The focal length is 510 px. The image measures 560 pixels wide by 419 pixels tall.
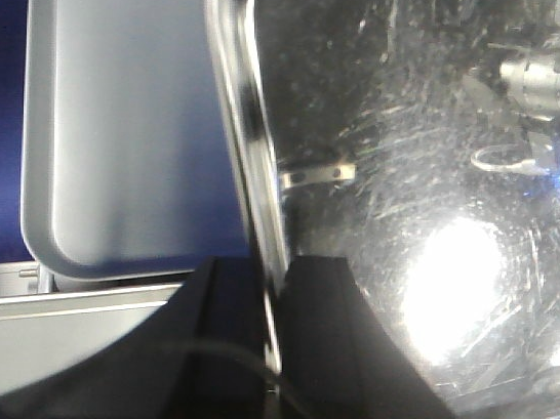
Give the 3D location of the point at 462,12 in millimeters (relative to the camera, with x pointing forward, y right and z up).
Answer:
(133, 48, 52)

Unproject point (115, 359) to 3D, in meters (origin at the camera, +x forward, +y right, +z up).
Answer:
(0.070, -0.023, -0.020)

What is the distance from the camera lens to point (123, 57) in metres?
0.28

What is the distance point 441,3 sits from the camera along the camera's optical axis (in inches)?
5.16

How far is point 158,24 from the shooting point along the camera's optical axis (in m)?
0.29

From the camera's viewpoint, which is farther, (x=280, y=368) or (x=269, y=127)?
(x=269, y=127)

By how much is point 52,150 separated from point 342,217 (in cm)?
20.6

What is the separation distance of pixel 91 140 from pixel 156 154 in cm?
3.6

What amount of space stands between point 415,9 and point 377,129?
0.03 meters

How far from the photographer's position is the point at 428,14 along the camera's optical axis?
0.429 ft

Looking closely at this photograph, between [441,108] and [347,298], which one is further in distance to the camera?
[441,108]

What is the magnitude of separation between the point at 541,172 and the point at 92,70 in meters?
0.24

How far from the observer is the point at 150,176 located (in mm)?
279

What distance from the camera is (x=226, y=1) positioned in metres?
0.12

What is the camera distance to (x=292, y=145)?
0.413 feet

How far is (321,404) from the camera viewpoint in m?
0.07
